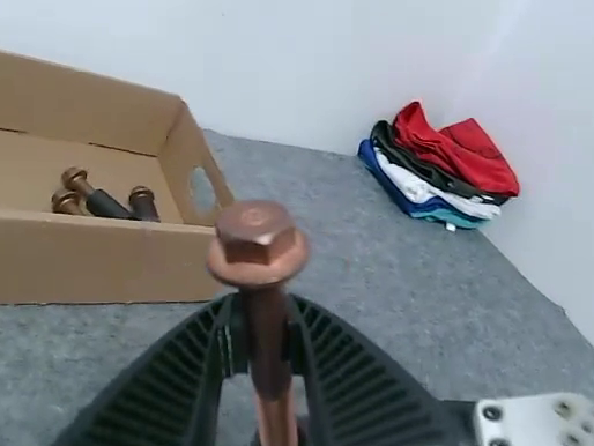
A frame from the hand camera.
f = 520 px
The box at 43,255 is at a depth of 28.8 centimeters.
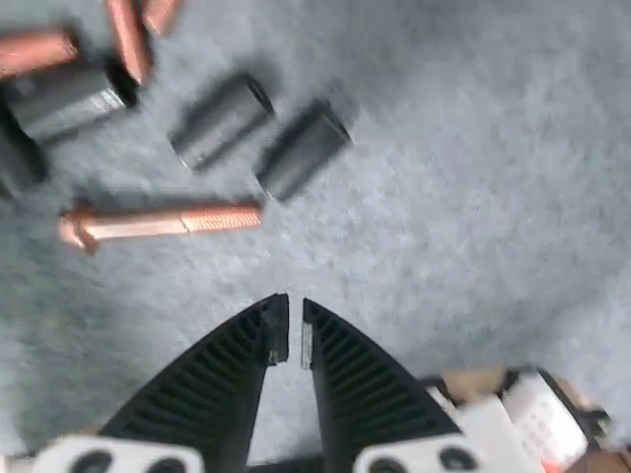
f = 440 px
The bolt at 163,222 is at a depth of 17.0 centimeters.
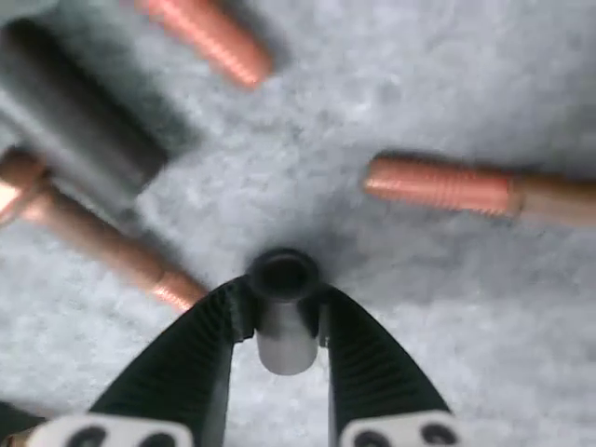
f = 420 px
Pixel 97,424 is at a depth of 7.2 centimeters.
